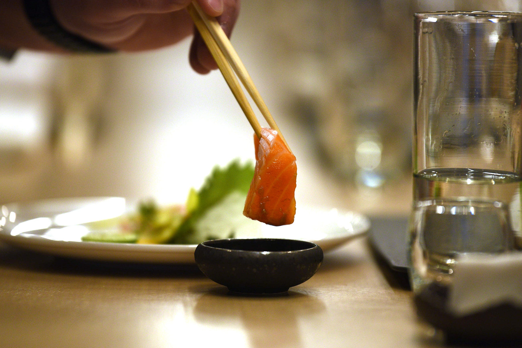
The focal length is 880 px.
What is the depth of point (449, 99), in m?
0.519
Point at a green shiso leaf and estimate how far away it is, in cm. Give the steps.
Pixel: (214, 196)
Endpoints: (170, 242), (246, 162)
Span in pixels = √((246 - 170)² + (242 - 162)²) = 110 px
Actual span ≈ 8.9 cm
Distance from the camera = focal length × actual span / span in pixels = 880 × 8.9 / 110 = 71.2 cm
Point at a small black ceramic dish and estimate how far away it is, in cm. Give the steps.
Pixel: (259, 263)
Endpoints: (196, 262), (320, 264)
Span in pixels = √((320 - 196)² + (264 - 262)²) = 124 px
Actual span ≈ 7.3 cm
Distance from the camera = focal length × actual span / span in pixels = 880 × 7.3 / 124 = 51.8 cm
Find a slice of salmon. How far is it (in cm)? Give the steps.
Pixel: (272, 182)
Endpoints: (272, 224), (273, 130)
Span in pixels = √((273 - 272)² + (224 - 130)²) = 94 px
Actual span ≈ 5.6 cm
Distance from the camera = focal length × actual span / span in pixels = 880 × 5.6 / 94 = 52.4 cm
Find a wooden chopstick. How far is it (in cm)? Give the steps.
Pixel: (225, 69)
Endpoints: (189, 4), (260, 138)
Span in pixels = √((260 - 189)² + (138 - 4)²) = 152 px
Actual span ≈ 9.6 cm
Distance from the camera = focal length × actual span / span in pixels = 880 × 9.6 / 152 = 55.6 cm
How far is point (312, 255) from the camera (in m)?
0.522
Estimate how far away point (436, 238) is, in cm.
49.3
